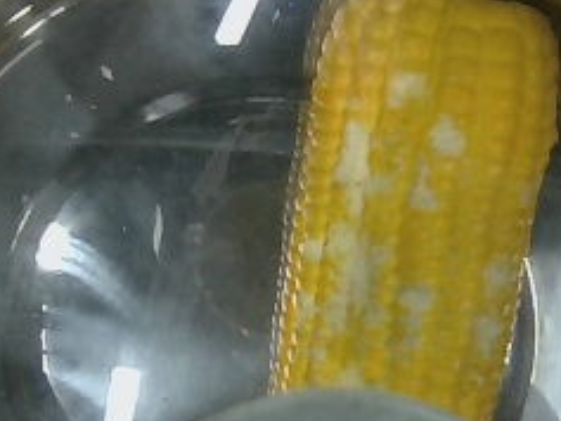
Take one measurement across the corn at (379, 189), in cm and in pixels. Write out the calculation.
True size ≈ 5.0 cm
Endpoints: (297, 171), (530, 222)
Apparent size = sqrt((530 - 297)^2 + (222 - 171)^2) = 239 px
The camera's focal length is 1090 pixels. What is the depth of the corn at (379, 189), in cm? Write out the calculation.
Distance from the camera = focal length * true size / apparent size = 1090 * 5.0 / 239 = 22.8 cm
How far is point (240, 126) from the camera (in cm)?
27.3
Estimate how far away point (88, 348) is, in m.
0.29
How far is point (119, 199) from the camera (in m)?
0.28
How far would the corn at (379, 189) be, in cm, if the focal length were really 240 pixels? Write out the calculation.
Distance from the camera = focal length * true size / apparent size = 240 * 5.0 / 239 = 5.0 cm
